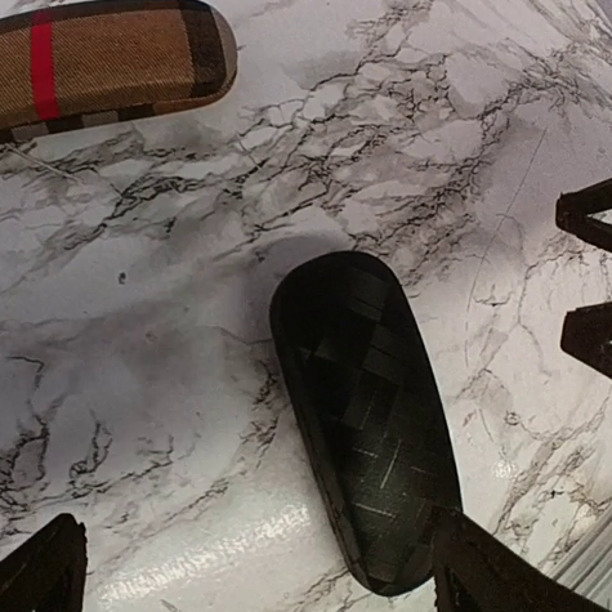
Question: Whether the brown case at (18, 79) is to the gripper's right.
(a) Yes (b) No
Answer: (b)

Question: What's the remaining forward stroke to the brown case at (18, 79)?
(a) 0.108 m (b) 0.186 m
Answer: (a)

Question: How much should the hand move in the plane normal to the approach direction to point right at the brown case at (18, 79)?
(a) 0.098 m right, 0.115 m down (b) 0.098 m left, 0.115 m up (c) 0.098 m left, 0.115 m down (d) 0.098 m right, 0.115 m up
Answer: (b)

